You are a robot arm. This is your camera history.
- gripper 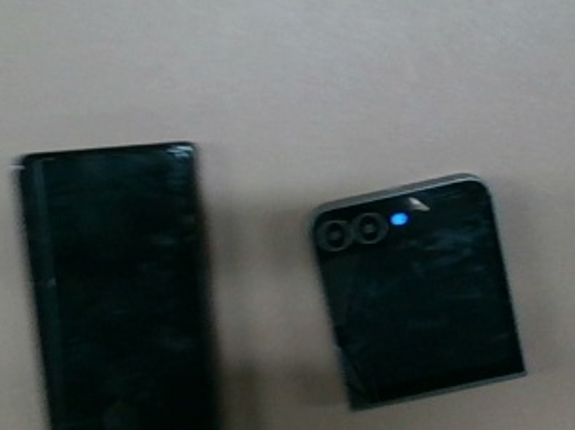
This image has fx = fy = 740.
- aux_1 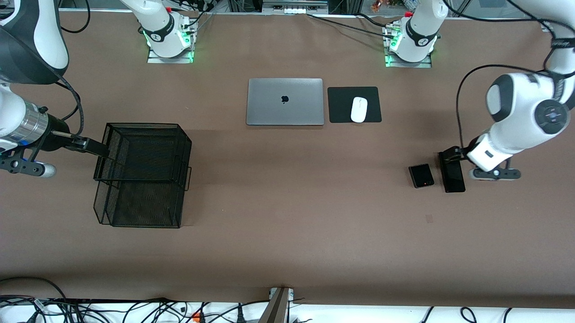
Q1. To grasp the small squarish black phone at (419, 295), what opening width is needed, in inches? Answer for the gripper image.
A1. 2.7 inches.

